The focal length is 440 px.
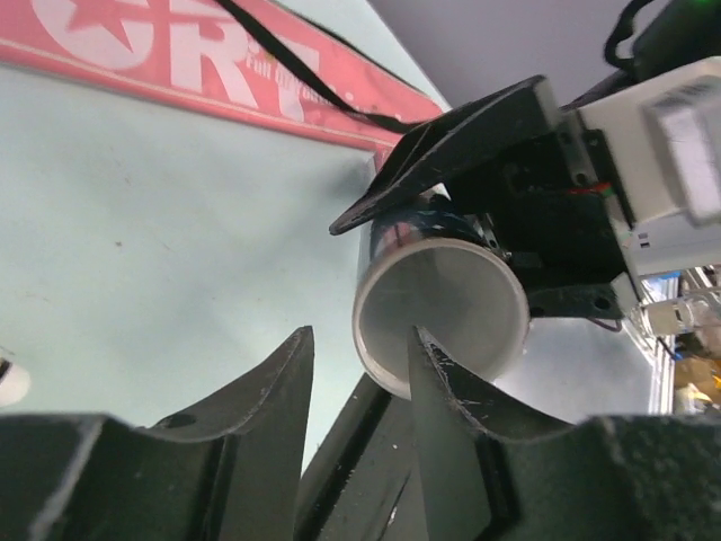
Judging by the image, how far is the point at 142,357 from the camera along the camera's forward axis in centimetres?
33.8

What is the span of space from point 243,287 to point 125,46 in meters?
0.235

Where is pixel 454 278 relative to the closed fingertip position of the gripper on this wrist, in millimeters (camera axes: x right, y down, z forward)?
(37, -16, 21)

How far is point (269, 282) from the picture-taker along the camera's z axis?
423 millimetres

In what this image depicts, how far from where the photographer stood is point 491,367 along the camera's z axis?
17.0 centimetres

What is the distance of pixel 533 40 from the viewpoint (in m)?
0.650

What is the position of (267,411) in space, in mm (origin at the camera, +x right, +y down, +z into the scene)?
(-17, 25, 79)

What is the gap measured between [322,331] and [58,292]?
226mm

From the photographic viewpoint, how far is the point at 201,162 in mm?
413

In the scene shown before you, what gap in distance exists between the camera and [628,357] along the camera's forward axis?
82.9cm

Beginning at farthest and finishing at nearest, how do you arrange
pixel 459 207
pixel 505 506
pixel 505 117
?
pixel 459 207 > pixel 505 117 > pixel 505 506

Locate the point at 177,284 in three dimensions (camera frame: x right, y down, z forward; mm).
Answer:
(-157, 9, 370)

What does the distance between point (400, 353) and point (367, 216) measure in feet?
0.260

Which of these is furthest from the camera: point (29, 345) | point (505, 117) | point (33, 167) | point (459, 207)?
point (33, 167)

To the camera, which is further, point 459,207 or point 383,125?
point 383,125

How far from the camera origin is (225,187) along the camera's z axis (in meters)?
0.422

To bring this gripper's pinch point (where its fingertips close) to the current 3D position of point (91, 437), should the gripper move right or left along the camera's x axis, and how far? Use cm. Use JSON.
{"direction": "left", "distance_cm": 1.9}

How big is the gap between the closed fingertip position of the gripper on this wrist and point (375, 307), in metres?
0.024

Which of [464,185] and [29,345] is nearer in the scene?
[464,185]

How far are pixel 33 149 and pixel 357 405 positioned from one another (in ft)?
1.164

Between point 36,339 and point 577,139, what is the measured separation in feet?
1.161

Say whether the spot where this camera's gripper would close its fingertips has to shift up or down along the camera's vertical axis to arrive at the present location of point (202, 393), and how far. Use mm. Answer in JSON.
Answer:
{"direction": "down", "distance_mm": 80}

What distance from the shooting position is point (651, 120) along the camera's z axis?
166mm

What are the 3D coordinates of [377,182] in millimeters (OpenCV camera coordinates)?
(8, -53, 253)

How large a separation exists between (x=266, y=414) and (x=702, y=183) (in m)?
0.159

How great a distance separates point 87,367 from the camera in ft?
1.031

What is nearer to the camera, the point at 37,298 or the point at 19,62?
the point at 37,298
